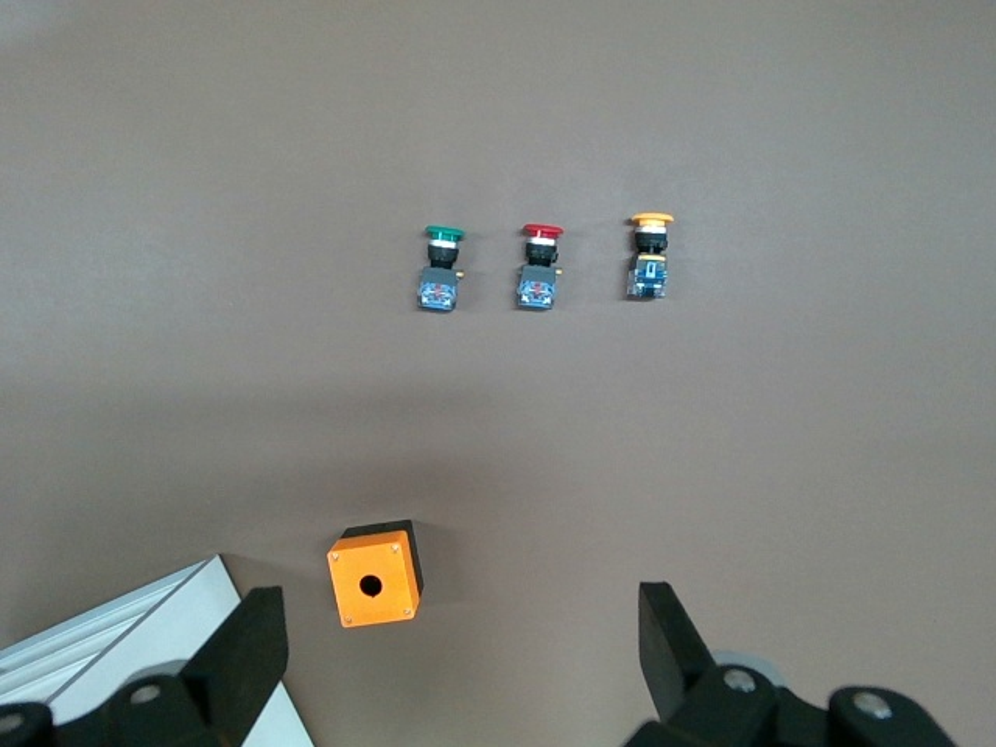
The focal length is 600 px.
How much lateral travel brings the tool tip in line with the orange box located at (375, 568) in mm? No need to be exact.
Left by 105 millimeters.
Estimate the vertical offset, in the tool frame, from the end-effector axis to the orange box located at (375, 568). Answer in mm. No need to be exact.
Down by 170 millimeters.
